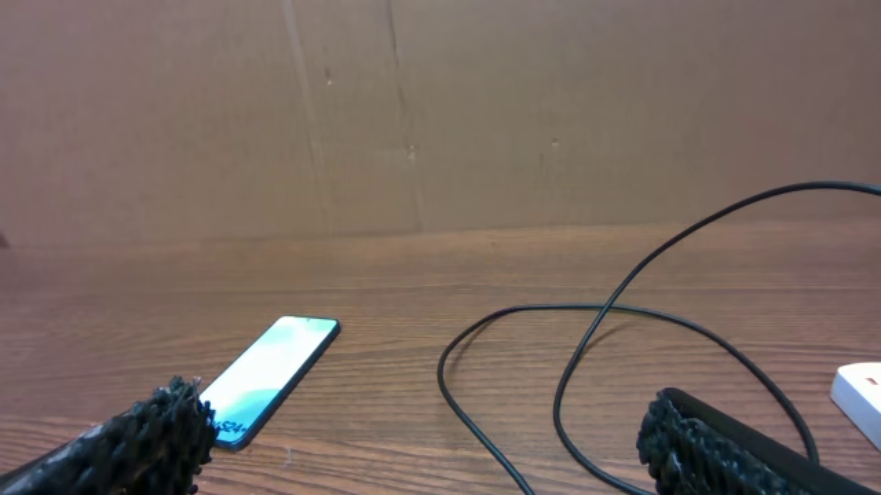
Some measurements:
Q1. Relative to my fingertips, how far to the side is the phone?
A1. 0.164m left.

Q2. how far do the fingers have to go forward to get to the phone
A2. Around 0.218m to go.

